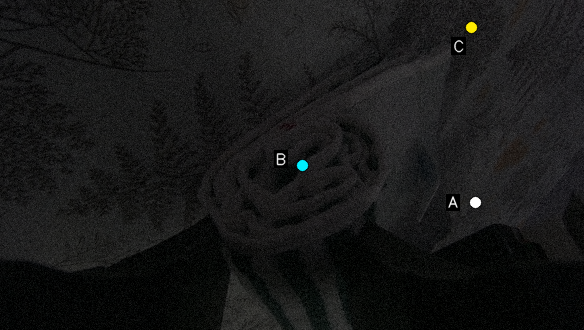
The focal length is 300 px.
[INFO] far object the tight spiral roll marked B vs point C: Point C.
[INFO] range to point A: 14.3 in.
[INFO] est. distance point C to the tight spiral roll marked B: 6.0 in.
